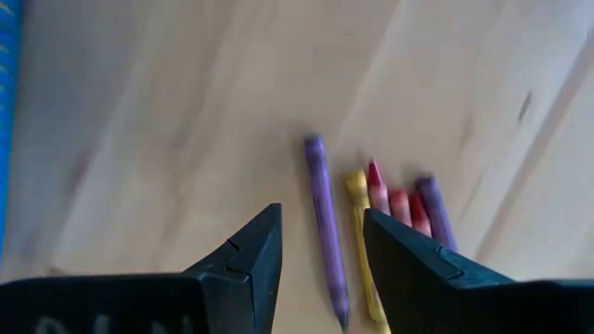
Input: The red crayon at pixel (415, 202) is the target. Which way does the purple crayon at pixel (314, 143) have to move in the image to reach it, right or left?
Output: right
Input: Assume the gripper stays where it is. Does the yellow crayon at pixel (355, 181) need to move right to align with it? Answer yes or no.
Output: no
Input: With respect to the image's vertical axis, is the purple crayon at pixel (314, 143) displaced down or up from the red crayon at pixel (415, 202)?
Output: up
